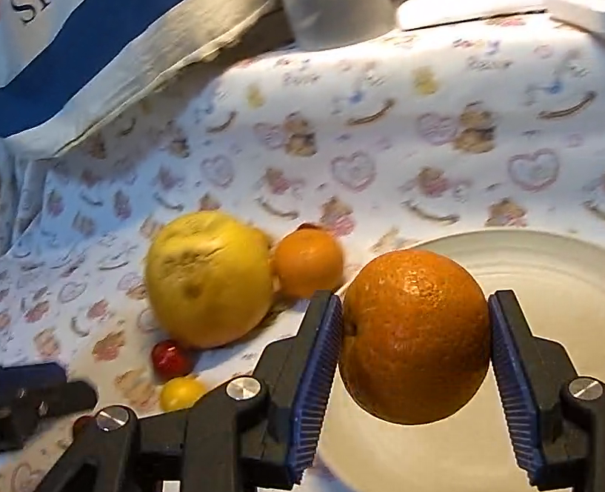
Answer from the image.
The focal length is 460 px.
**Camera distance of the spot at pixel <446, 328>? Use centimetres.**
About 10.3 cm

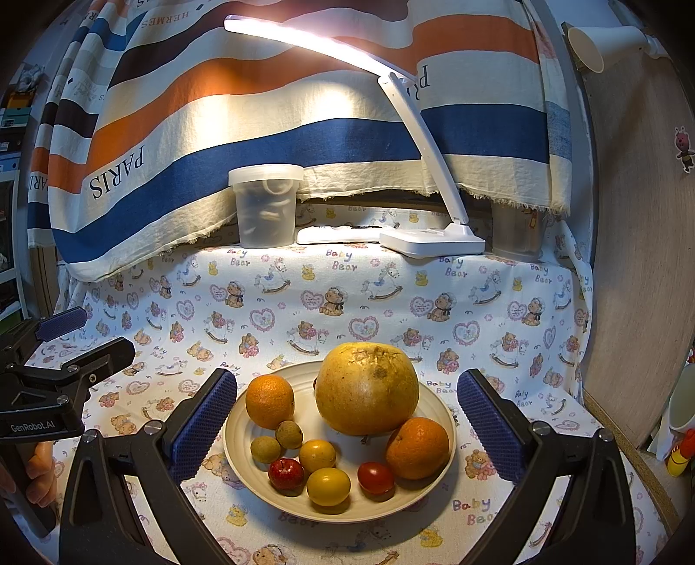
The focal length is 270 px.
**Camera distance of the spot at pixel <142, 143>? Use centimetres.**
About 25.7 cm

